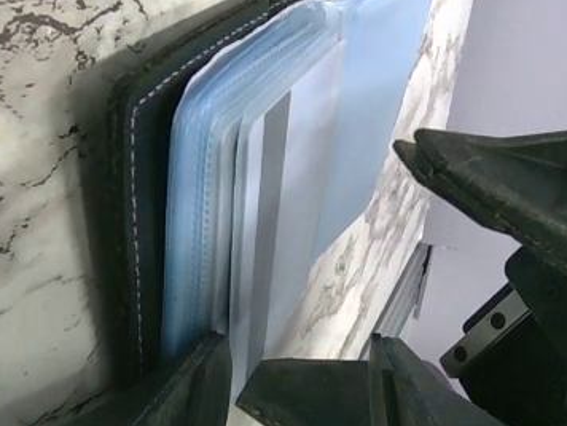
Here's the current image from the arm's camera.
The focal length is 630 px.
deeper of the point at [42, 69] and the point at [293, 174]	The point at [293, 174].
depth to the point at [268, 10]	0.140 m.
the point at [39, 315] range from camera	0.103 m.
